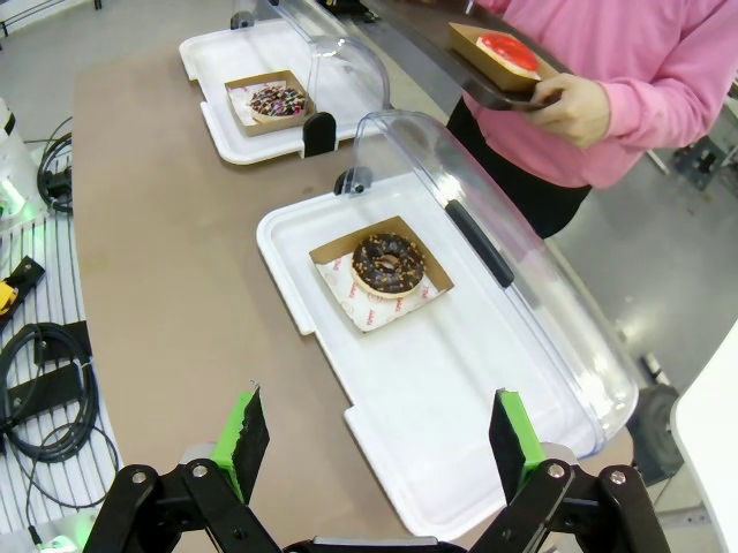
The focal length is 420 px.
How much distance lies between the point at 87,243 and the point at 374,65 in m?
0.499

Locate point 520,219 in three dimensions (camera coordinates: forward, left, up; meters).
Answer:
(0.408, -0.155, 0.068)

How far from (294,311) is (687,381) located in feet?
7.076

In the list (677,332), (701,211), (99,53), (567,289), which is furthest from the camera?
(701,211)

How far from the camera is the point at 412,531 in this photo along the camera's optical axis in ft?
1.248

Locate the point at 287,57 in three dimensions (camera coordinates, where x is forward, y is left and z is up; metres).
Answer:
(0.780, 0.174, 0.483)

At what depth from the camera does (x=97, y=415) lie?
1.710ft

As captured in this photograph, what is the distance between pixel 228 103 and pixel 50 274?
0.465 m

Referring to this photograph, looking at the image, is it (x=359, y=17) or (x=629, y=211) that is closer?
(x=629, y=211)

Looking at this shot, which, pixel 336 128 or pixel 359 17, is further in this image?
pixel 359 17

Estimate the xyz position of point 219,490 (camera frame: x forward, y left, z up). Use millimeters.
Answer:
(81, 34, -46)

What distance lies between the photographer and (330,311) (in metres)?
0.504

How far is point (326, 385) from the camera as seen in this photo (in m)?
0.468

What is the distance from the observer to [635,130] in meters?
0.417

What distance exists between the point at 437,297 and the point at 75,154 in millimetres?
654

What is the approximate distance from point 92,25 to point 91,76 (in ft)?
8.520

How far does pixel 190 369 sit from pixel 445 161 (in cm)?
36.7

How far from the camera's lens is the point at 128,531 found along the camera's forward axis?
0.211 feet

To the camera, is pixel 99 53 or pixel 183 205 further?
pixel 99 53

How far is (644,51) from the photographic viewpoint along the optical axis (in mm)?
430

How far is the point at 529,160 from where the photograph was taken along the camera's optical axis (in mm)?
677

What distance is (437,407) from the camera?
1.535 ft

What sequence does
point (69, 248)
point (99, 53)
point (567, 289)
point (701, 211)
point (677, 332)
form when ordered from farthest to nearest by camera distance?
1. point (701, 211)
2. point (99, 53)
3. point (677, 332)
4. point (69, 248)
5. point (567, 289)
